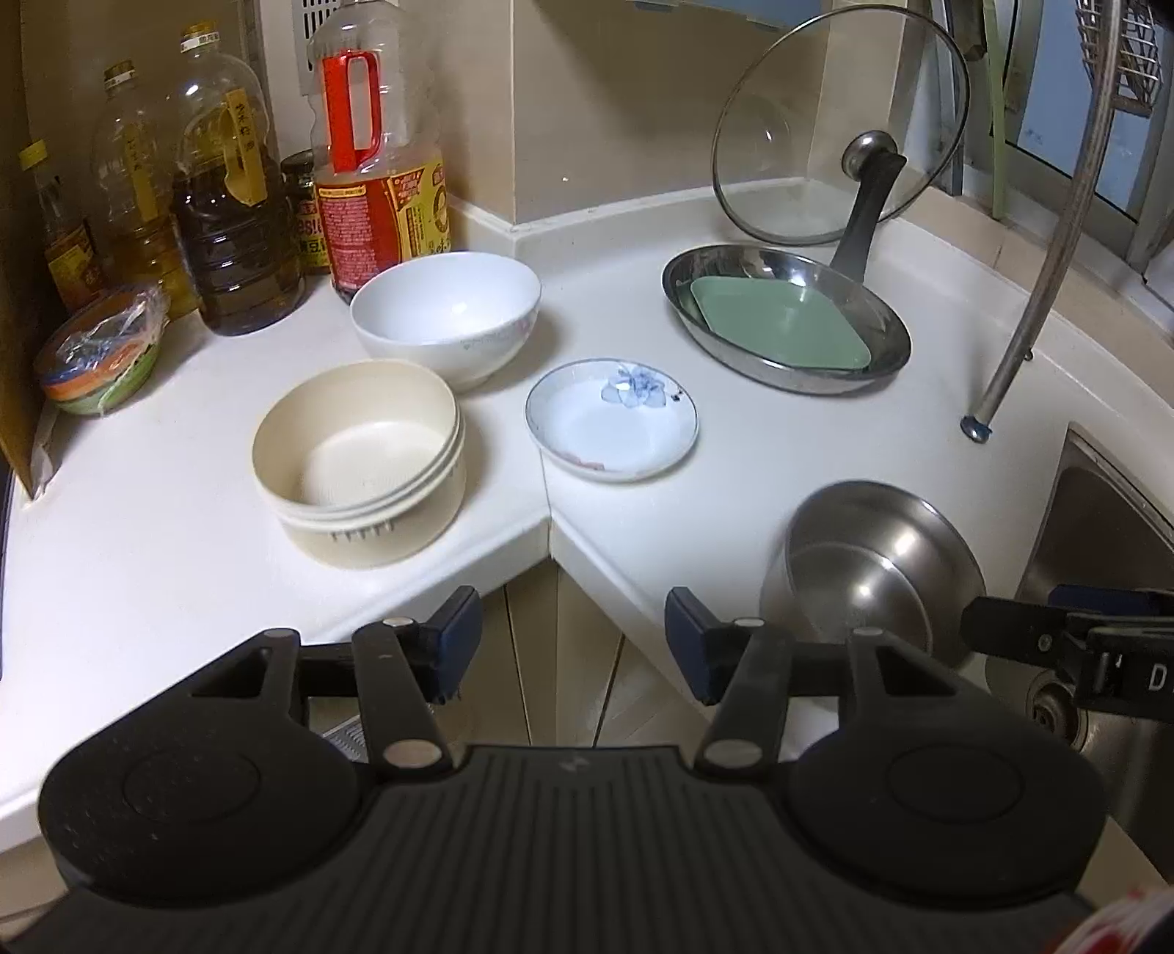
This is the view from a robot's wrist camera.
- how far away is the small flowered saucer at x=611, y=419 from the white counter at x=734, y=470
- About 8.4 cm.
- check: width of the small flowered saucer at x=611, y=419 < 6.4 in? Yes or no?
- Yes.
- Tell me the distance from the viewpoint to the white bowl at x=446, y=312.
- About 38.1 cm.
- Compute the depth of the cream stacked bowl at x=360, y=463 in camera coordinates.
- About 31.6 cm.
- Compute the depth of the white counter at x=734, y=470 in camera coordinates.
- About 32.0 cm.
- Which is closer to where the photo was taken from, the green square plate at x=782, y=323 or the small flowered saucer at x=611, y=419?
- The small flowered saucer.
